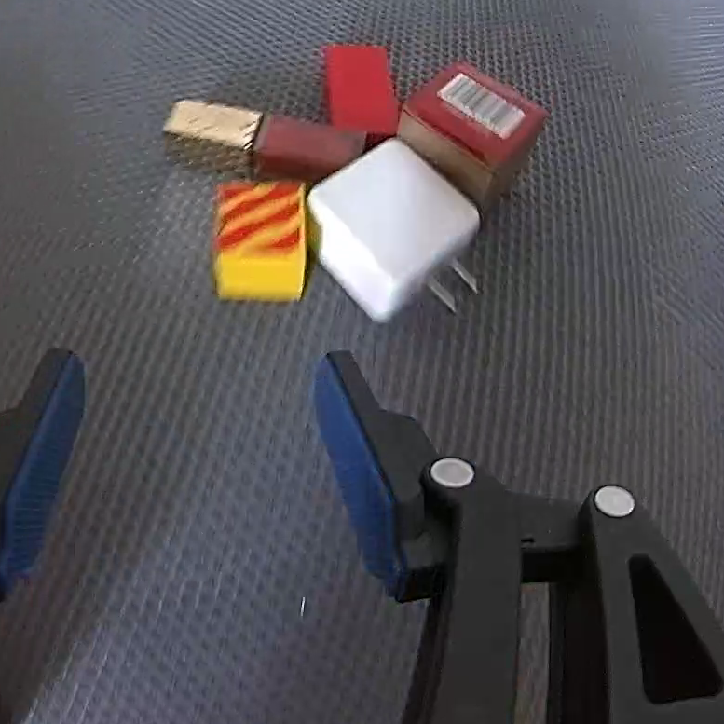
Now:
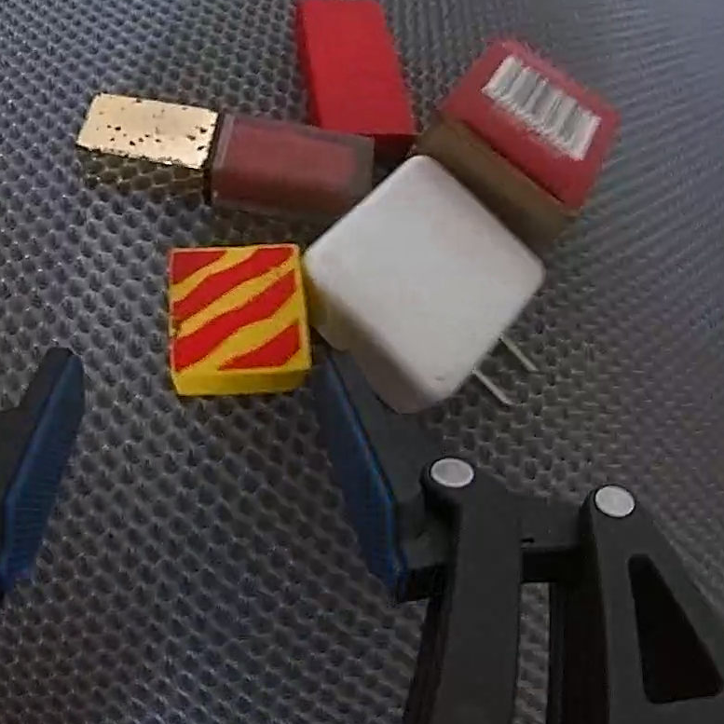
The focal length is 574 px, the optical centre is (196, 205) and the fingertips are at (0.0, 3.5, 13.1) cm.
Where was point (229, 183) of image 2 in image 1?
[267, 157]
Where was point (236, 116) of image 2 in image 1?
[274, 115]
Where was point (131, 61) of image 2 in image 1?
[209, 78]
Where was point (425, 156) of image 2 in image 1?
[396, 139]
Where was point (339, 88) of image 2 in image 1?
[347, 100]
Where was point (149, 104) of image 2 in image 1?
[215, 107]
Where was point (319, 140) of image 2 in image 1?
[328, 132]
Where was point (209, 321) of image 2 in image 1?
[243, 225]
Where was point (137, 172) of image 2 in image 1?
[204, 148]
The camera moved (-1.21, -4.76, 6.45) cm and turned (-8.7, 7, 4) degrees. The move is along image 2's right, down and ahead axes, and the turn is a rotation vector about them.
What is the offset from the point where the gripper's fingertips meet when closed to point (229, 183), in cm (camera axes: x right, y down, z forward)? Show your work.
In image 1: (267, 157)
Lens distortion: small
Without the rotation = (267, 157) rotated by (8.7, -7, -4) degrees = (191, 66)
Parallax in y = 66 - 183 = -117 px
Pixels from centre = 66 - 205 = -139 px
Depth = (focal length * move down - pixels from centre * move ahead) / parallax = (574 * (-4.76) - (-139) * 6.45) / (-117) = (-2732.24 - (-896.55)) / (-117) = -1835.69 / (-117) = 15.7 cm
Right of the camera = (x - centre x) * depth / focal length = (229 - 196) * 15.7 / 574 = 0.9 cm
Down from the camera = (y - centre y) * depth / focal length = (183 - 205) * 15.7 / 574 = -0.6 cm
From the fingertips = (right, down, depth) - fingertips = (0.9, -0.6, 15.7) - (0.0, 3.5, 13.1) = (0.9, -4.1, 2.6) cm
Between the fingers? no
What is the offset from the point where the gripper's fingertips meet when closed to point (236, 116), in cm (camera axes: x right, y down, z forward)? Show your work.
In image 1: (274, 115)
Lens distortion: small
Without the rotation = (274, 115) rotated by (8.7, -7, -4) degrees = (195, 21)
Parallax in y = 21 - 116 = -95 px
Pixels from centre = 21 - 205 = -184 px
Depth = (focal length * move down - pixels from centre * move ahead) / parallax = (574 * (-4.76) - (-184) * 6.45) / (-95) = (-2732.24 - (-1186.8)) / (-95) = -1545.44 / (-95) = 16.3 cm
Right of the camera = (x - centre x) * depth / focal length = (236 - 196) * 16.3 / 574 = 1.1 cm
Down from the camera = (y - centre y) * depth / focal length = (116 - 205) * 16.3 / 574 = -2.5 cm
From the fingertips = (right, down, depth) - fingertips = (1.1, -2.5, 16.3) - (0.0, 3.5, 13.1) = (1.1, -6.0, 3.2) cm
Between the fingers? no
